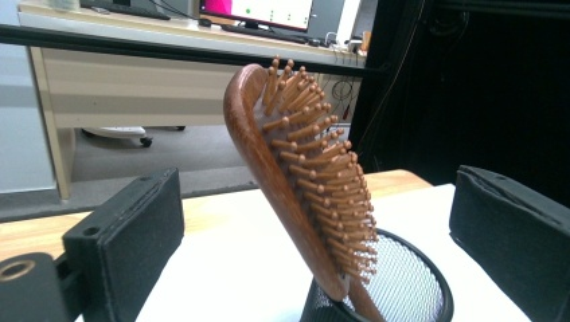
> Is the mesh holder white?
No, it's black.
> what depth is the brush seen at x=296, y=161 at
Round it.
11 cm
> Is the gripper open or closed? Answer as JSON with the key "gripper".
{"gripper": "open"}
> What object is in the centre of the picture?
It is a wooden hairbrush with wooden bristles.
